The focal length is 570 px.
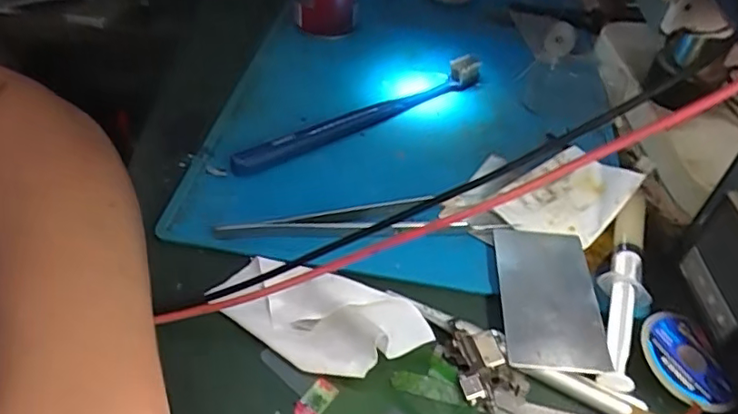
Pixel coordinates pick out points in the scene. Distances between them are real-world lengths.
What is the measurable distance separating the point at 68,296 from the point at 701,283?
25.0 centimetres

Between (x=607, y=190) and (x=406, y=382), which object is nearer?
(x=406, y=382)

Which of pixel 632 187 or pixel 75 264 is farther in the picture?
pixel 632 187

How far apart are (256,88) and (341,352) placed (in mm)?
165

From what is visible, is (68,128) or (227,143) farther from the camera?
(227,143)

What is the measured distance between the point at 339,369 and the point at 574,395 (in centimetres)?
10.0

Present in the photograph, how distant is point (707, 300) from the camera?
239 mm

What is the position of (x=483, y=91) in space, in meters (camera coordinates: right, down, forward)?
(0.078, -0.079, 0.387)

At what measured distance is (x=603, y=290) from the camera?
0.266 meters

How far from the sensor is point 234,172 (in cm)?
31.3

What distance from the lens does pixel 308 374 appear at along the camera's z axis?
23.8 centimetres

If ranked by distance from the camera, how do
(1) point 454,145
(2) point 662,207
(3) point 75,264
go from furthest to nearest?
(1) point 454,145, (2) point 662,207, (3) point 75,264

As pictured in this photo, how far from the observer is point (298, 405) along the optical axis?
9.09 inches

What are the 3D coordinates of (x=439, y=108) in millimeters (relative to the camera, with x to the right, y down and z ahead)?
(46, -64, 367)

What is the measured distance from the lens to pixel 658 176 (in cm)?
34.0

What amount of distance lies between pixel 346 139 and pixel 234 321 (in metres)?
0.133

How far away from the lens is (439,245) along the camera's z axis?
288 mm

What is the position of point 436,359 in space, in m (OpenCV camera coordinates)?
(0.030, 0.067, 0.247)

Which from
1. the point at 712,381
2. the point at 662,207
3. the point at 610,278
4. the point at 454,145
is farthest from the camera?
the point at 454,145

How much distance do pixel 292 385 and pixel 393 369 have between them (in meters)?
0.044

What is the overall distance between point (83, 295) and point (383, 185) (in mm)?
193

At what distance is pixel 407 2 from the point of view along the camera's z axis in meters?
0.485

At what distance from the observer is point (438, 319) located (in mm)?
256
